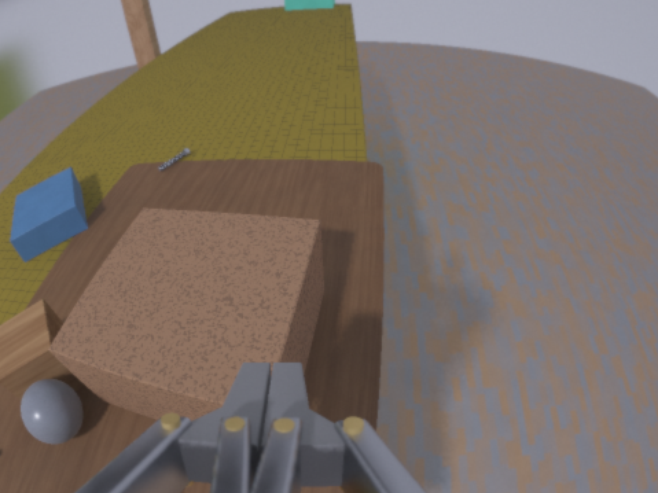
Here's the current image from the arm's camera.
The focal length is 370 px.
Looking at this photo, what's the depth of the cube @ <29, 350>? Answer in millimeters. 161 mm
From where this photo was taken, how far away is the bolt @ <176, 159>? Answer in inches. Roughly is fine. 15 in
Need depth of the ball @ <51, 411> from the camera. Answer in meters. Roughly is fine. 0.15 m
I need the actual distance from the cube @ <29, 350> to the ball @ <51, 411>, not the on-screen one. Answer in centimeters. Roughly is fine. 4 cm
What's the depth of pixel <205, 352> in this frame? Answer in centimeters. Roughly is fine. 15 cm
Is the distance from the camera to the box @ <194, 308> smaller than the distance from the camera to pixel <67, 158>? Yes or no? Yes
